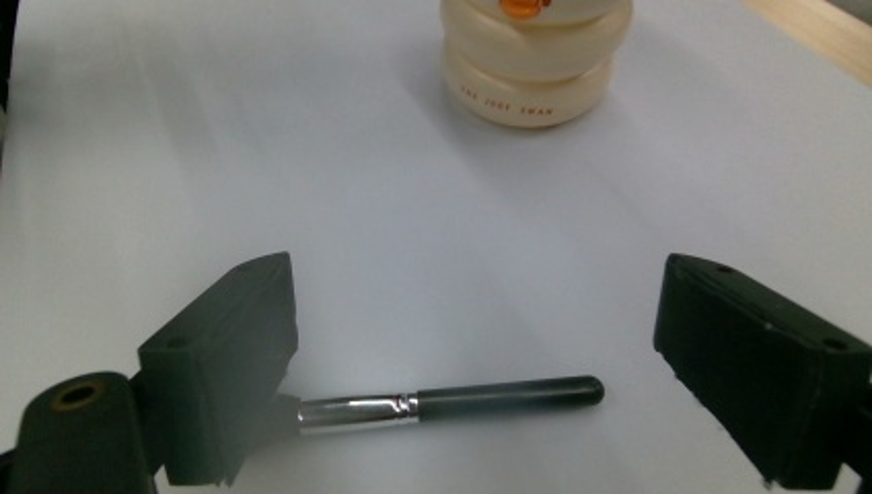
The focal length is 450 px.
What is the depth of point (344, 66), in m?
0.299
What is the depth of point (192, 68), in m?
0.305
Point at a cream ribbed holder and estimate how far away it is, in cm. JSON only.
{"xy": [531, 48], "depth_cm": 21.3}
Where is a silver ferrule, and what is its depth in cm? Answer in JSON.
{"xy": [354, 412], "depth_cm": 17.2}
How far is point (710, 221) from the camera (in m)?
0.225
